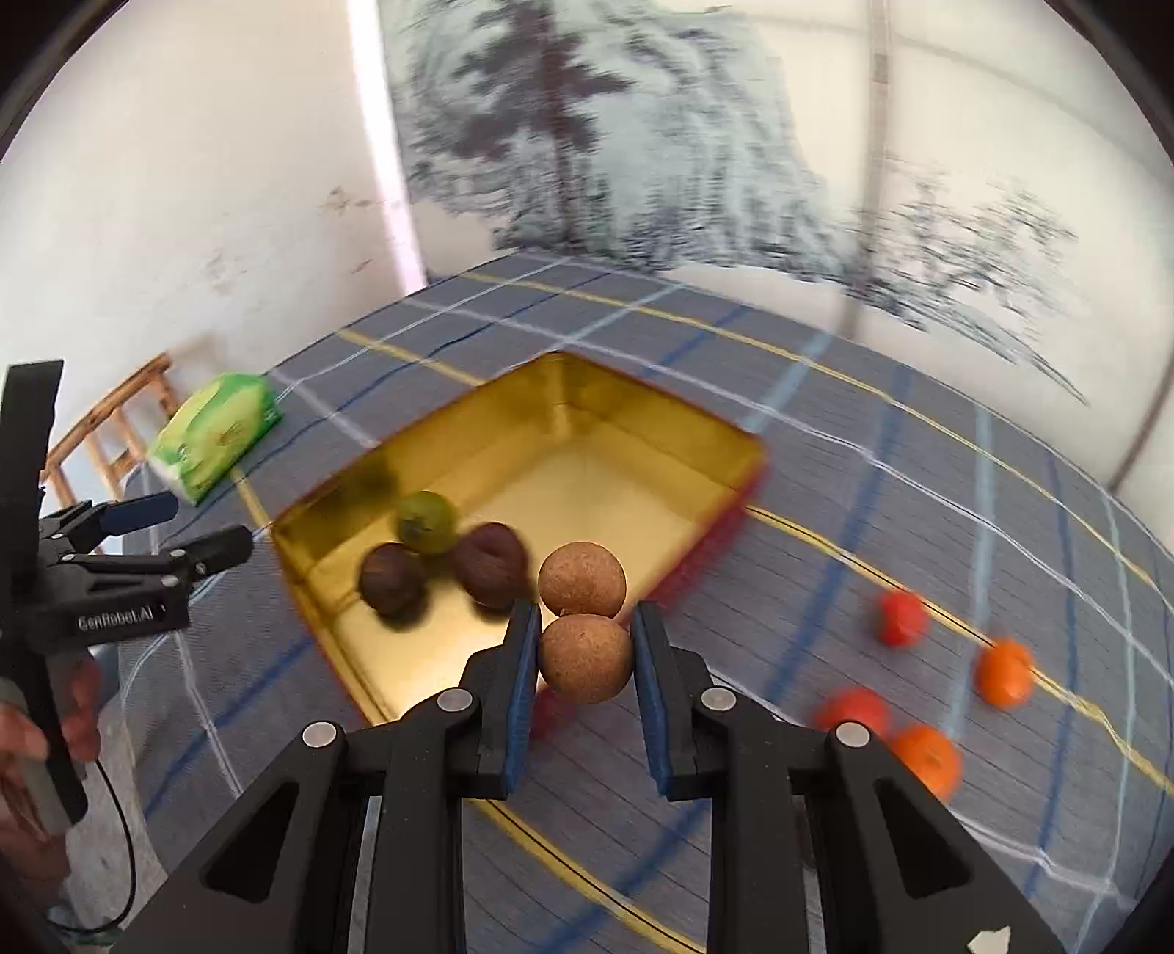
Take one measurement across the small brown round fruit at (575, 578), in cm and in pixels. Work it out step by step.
True size ≈ 2.3 cm
Opposite edges: (539, 577), (625, 580)
Size in the image = √((625 - 539)² + (580 - 577)²) = 86 px
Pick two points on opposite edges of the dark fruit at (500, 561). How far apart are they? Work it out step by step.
True size ≈ 3.7 cm
Opposite edges: (462, 586), (524, 546)
Size in the image = √((524 - 462)² + (586 - 546)²) = 74 px
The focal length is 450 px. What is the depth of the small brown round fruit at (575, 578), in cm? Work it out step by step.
Depth = focal length × true size / size in the image = 450 × 2.3 / 86 = 12.0 cm
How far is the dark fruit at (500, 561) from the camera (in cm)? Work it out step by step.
Depth = focal length × true size / size in the image = 450 × 3.7 / 74 = 22.5 cm
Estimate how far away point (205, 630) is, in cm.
21.4
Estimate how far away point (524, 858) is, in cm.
14.0
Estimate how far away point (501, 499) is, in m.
0.28
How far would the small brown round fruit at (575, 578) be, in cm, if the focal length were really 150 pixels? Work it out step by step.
Depth = focal length × true size / size in the image = 150 × 2.3 / 86 = 4.0 cm
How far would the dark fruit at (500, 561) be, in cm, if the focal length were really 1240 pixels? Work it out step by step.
Depth = focal length × true size / size in the image = 1240 × 3.7 / 74 = 62.0 cm
